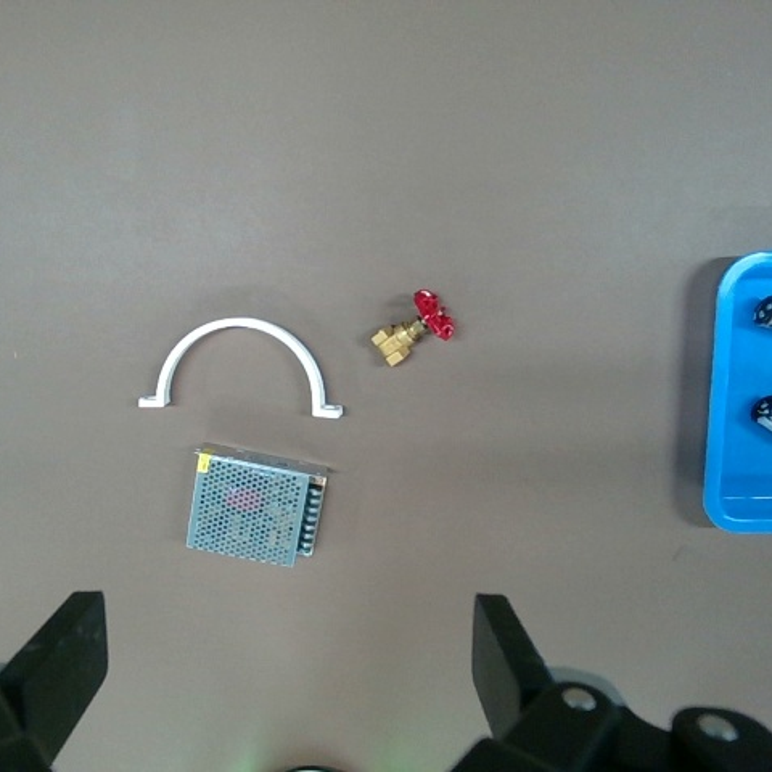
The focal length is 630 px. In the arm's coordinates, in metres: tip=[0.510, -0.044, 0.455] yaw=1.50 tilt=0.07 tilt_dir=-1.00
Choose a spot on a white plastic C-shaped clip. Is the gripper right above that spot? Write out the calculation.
White plastic C-shaped clip: pixel (325, 410)
Spot straight below the gripper: (344, 394)
Error right in the image ≈ -0.018 m
Error up in the image ≈ -0.012 m
Image right, in the arm's axes = (cos(yaw), sin(yaw)) = (cos(1.50), sin(1.50)) = (0.071, 0.997)
Image up, in the arm's axes = (-sin(yaw), cos(yaw)) = (-0.997, 0.071)
Move = error right × image right + error up × image up = -0.018 × (0.071, 0.997) + (-0.012) × (-0.997, 0.071) = (0.011, -0.019) m
Target = tip + move = (0.510, -0.044) + (0.011, -0.019) = (0.521, -0.063) m
Length of the move = √(0.011² + (-0.019)²) = 0.022 m
Lined up (within 0.02 m)? 0.022 ≥ 0.02, so no
